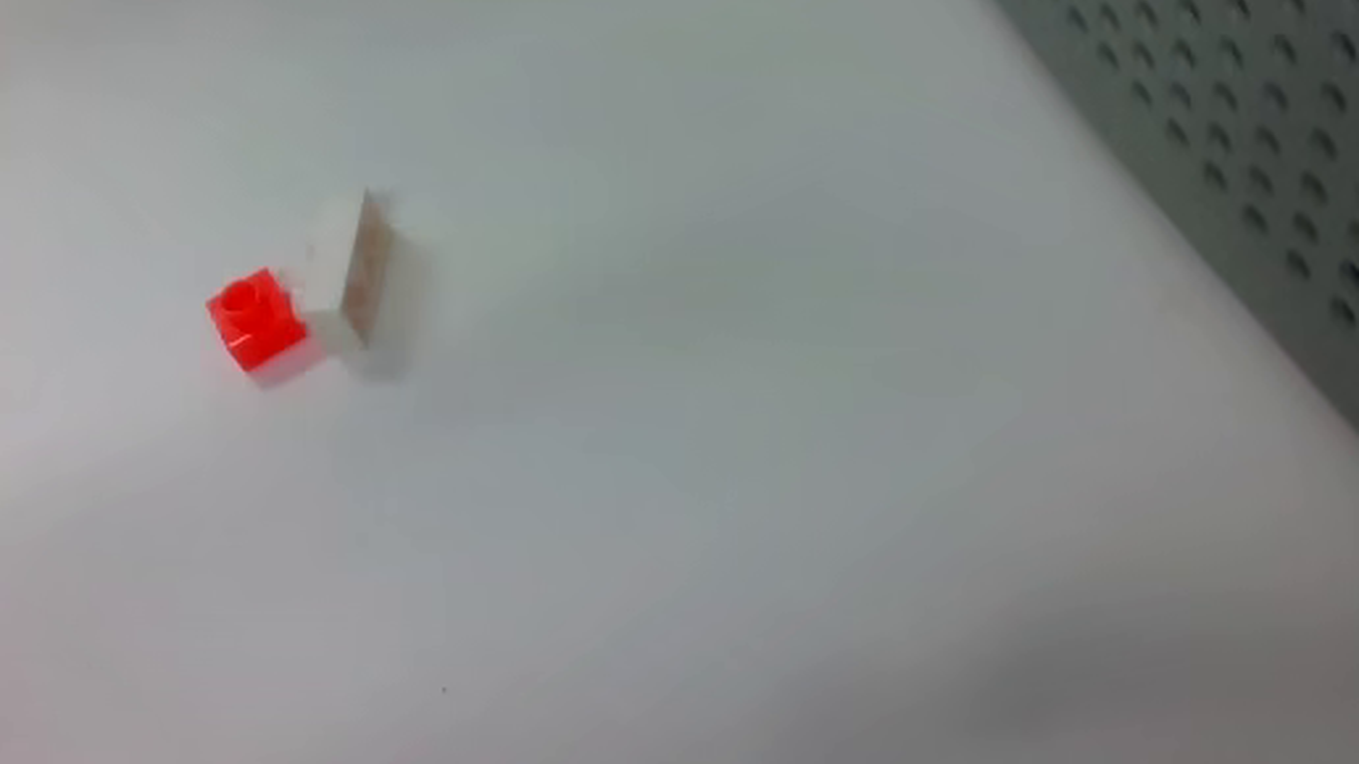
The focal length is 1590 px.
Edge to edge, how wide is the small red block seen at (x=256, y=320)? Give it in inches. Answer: 0.6 in
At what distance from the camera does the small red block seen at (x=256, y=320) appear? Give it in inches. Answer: 13.1 in
